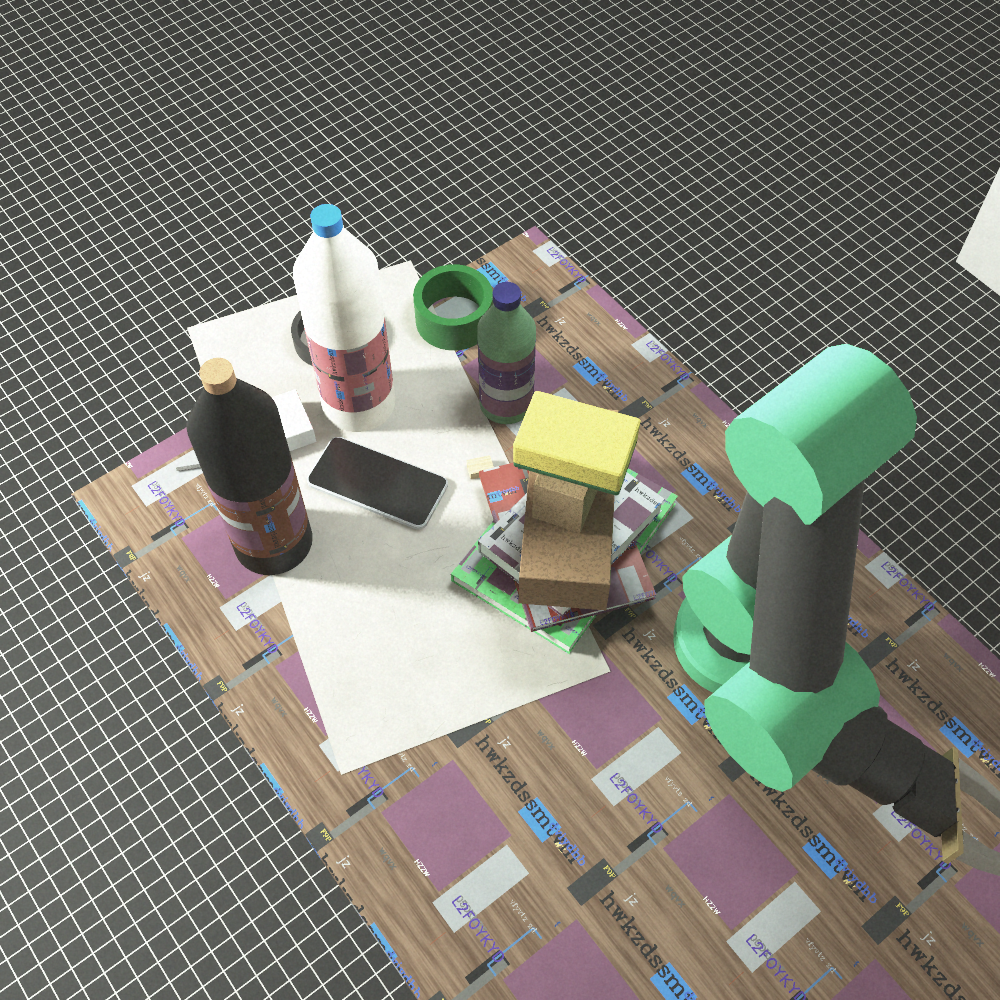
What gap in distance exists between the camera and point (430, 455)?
1404 mm

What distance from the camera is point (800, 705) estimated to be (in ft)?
3.189

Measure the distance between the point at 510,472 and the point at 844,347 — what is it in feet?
1.645

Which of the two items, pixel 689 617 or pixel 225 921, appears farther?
pixel 225 921

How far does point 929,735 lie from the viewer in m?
1.227

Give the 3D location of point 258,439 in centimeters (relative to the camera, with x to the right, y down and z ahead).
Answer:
(-22.6, -5.7, 112.6)

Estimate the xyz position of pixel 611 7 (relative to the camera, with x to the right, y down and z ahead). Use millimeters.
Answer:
(275, -1215, 2968)

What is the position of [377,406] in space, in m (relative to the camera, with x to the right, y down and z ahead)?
(-0.142, -0.108, 1.395)

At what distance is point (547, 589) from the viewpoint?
121.0cm

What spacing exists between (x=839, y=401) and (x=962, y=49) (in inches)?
93.87

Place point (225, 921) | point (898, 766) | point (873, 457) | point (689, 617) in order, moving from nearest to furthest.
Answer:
1. point (873, 457)
2. point (898, 766)
3. point (689, 617)
4. point (225, 921)

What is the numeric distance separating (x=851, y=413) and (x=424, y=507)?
58.3 cm

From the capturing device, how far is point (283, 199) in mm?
2634

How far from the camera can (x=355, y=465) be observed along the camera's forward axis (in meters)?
1.388

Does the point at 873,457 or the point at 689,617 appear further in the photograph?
the point at 689,617

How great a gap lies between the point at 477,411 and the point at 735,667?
0.437 metres

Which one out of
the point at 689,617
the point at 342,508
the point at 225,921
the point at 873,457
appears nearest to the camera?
the point at 873,457

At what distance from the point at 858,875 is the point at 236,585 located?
705mm

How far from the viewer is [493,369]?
1342 millimetres

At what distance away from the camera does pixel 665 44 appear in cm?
289.6

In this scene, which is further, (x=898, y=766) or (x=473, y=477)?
(x=473, y=477)

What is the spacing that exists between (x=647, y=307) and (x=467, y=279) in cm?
104.3

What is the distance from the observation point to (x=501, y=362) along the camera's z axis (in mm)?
1326
